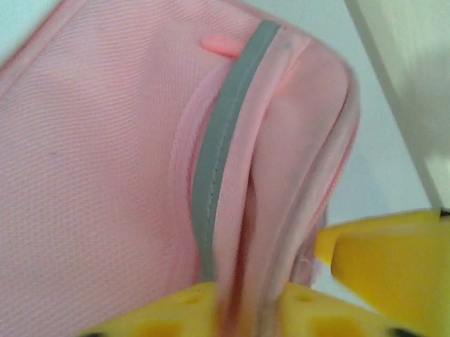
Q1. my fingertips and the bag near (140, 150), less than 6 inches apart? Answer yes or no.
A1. Yes

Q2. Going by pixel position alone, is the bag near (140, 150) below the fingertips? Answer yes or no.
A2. No

